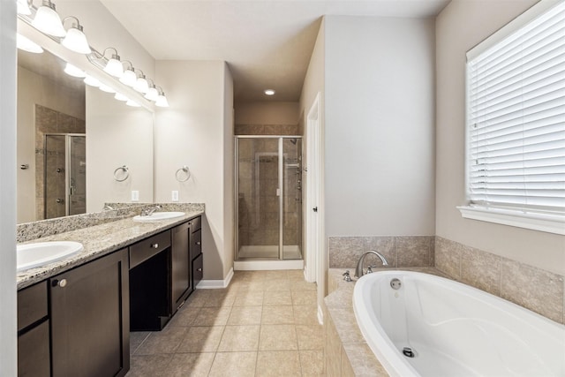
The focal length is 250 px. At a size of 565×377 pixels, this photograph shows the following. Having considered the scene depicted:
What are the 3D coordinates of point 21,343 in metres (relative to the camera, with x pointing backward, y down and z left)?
(-0.86, 0.53, 0.90)

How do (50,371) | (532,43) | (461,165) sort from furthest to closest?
(461,165)
(532,43)
(50,371)

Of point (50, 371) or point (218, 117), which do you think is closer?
point (50, 371)

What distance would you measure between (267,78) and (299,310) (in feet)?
9.29

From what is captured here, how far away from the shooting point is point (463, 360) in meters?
1.35

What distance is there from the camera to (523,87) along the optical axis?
1328mm

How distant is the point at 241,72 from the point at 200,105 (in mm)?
759

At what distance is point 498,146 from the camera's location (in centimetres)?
148

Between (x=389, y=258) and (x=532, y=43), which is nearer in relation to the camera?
(x=532, y=43)

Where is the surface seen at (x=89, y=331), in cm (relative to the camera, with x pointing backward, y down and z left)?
(-121, 69, 93)

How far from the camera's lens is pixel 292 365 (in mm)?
1650

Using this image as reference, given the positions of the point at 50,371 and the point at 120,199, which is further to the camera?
the point at 120,199

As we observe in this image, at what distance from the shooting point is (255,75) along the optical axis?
3291mm

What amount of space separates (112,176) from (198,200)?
87cm

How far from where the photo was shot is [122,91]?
90.5 inches

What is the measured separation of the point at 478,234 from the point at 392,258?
0.61 m

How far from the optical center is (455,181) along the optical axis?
183 cm

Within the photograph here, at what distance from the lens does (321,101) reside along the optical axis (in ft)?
6.89

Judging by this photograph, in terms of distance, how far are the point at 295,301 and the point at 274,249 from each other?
119 cm

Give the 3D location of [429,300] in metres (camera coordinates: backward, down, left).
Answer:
(-1.60, 0.71, -0.93)

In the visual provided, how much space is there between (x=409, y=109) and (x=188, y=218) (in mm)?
2186

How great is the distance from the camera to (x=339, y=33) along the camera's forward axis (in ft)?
6.59

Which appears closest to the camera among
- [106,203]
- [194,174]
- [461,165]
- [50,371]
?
[50,371]
